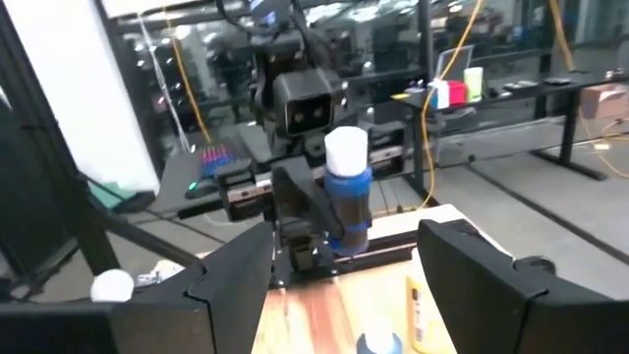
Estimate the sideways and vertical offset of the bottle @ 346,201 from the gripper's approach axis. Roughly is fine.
The gripper should go 1 cm to the right and 4 cm down.

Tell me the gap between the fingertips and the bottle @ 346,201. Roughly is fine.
12 cm away.

